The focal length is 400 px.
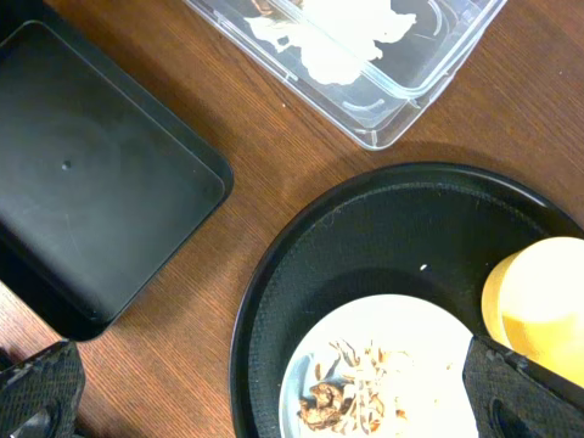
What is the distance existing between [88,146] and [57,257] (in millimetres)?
101

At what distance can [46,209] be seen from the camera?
0.34 metres

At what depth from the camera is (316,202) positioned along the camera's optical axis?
0.35m

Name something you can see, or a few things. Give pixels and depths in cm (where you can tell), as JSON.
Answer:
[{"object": "yellow bowl", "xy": [568, 310], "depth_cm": 36.1}, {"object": "shallow black bin", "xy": [57, 183], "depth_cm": 34.1}, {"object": "pale plate", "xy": [398, 323], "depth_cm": 34.9}, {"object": "clear tub", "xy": [422, 73]}]

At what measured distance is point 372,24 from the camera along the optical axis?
341 millimetres

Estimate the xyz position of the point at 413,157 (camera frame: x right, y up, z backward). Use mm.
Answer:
(116, 59, -383)

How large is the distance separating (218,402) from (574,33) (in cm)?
50.9

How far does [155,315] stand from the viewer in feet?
1.11

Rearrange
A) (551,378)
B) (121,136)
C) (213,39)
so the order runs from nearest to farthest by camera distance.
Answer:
(551,378), (121,136), (213,39)

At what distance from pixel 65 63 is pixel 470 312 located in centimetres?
43.7

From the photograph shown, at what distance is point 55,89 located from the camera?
1.150 feet

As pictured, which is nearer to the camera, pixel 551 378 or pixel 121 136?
pixel 551 378

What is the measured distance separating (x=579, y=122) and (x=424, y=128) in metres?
0.17

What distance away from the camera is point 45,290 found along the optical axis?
32.4 centimetres

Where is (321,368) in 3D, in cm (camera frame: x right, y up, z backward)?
(2.5, -12.7, -33.7)

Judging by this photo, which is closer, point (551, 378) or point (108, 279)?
point (551, 378)

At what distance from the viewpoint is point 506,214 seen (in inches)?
14.97

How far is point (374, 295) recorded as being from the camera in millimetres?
358
